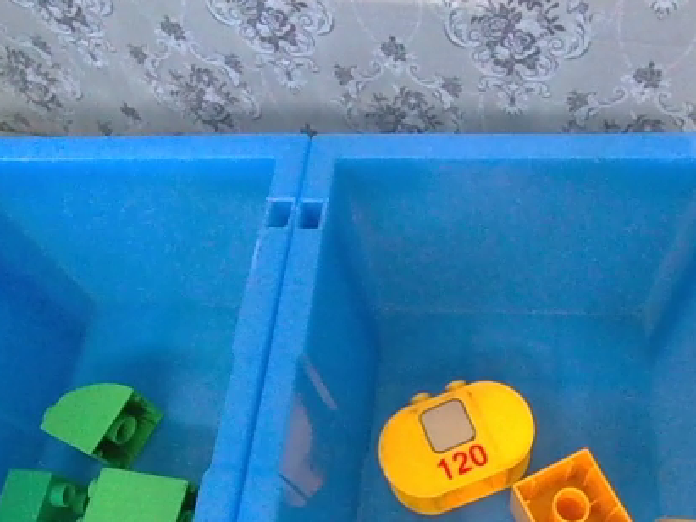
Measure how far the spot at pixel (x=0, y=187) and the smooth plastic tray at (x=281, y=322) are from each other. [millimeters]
145
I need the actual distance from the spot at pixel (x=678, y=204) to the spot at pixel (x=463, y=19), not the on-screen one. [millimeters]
125
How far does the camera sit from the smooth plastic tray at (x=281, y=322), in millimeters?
210
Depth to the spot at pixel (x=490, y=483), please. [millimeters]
255
